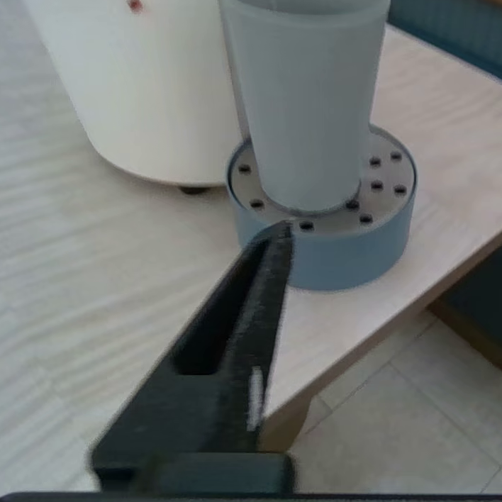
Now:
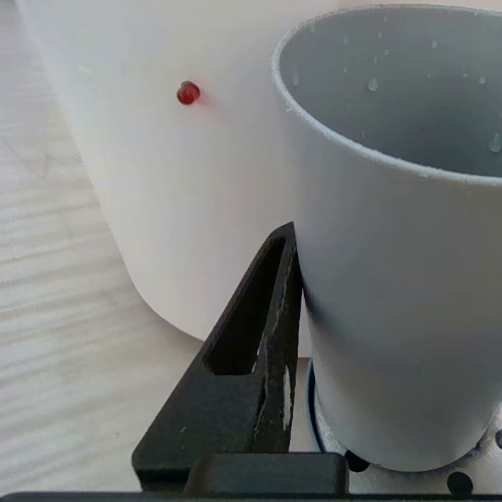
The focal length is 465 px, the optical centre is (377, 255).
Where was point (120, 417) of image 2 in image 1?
[110, 231]
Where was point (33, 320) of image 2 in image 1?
[29, 188]
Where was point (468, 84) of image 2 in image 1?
out of view
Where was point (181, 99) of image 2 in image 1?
[126, 9]
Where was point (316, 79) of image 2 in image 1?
out of view
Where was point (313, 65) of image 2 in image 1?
out of view
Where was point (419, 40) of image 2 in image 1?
out of view
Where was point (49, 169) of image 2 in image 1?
out of view
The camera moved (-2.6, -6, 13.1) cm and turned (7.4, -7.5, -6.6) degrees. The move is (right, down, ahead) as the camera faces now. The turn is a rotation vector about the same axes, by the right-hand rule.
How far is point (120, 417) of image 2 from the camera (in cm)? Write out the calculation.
Same point in image 1: (110, 231)
Lens distortion: small
Corrected for the turn = (110, 231) rotated by (-7.4, 7.5, 6.6) degrees = (187, 265)
Shift in y = 265 - 417 = -152 px
Pixels from centre = 265 - 255 = 10 px
Depth = (focal length × move down - pixels from centre × move ahead) / shift = (465 × (-6) - 10 × 13.1) / (-152) = (-2790 - 131) / (-152) = -2921 / (-152) = 19.2 cm
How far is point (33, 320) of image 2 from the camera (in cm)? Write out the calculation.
Same point in image 1: (29, 188)
Lens distortion: small
Corrected for the turn = (29, 188) rotated by (-7.4, 7.5, 6.6) degrees = (125, 219)
Shift in y = 219 - 320 = -101 px
Pixels from centre = 219 - 255 = -36 px
Depth = (focal length × move down - pixels from centre × move ahead) / shift = (465 × (-6) - (-36) × 13.1) / (-101) = (-2790 - (-471.6)) / (-101) = -2318.4 / (-101) = 23.0 cm
